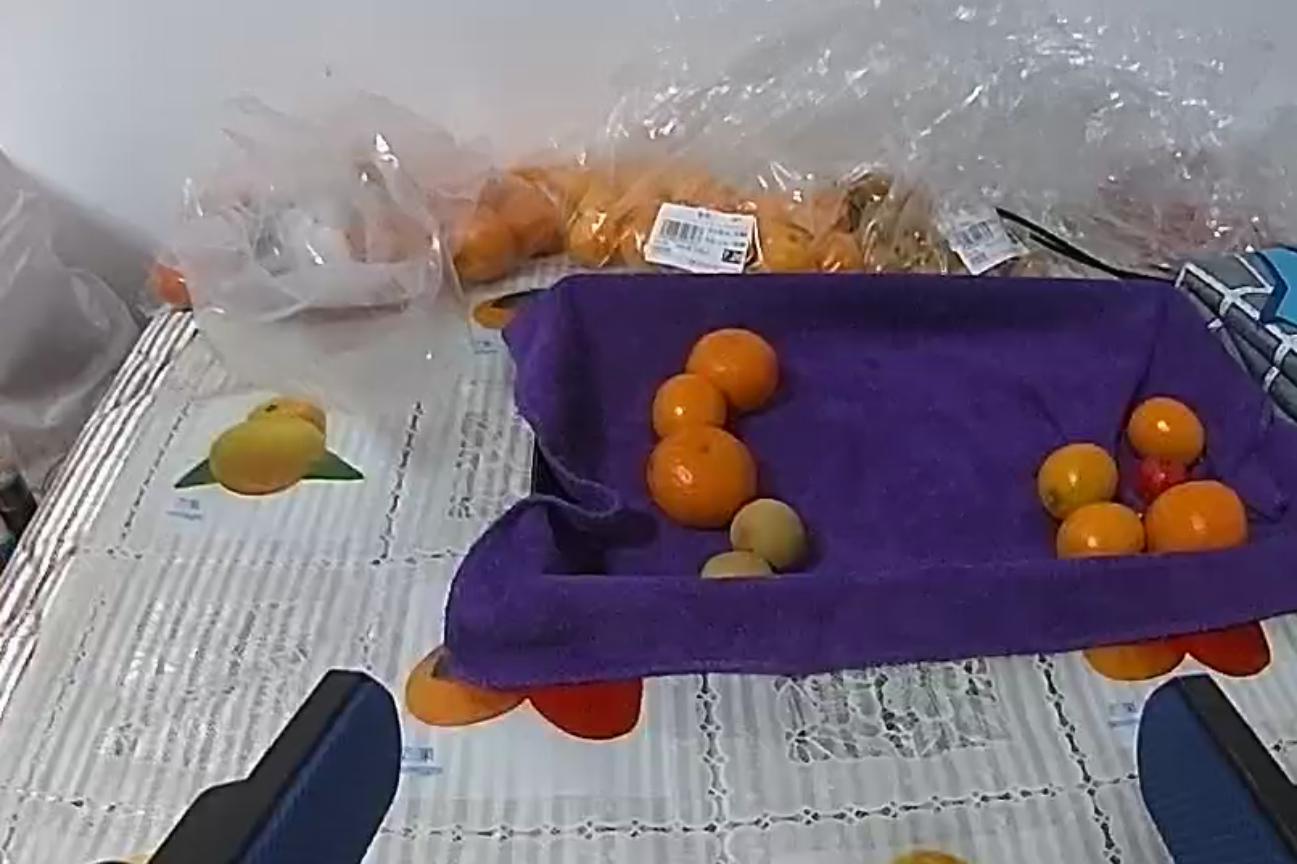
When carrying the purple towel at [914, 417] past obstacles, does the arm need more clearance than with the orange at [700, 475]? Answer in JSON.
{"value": "yes"}
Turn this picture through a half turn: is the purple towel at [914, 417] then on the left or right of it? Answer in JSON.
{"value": "left"}
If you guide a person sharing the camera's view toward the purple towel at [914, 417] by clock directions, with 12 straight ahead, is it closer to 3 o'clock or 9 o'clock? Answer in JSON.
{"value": "3 o'clock"}
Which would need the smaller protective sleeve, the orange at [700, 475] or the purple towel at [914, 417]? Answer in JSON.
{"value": "the orange"}
